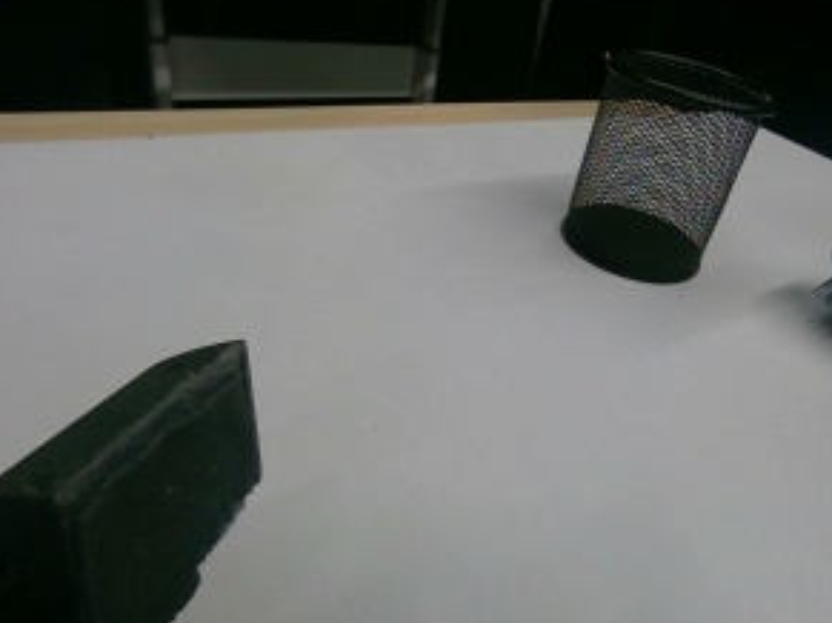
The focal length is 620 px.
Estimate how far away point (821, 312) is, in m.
0.35
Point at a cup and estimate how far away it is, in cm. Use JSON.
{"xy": [681, 112], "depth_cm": 28.3}
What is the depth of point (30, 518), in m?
0.05
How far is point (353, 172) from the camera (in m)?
0.37
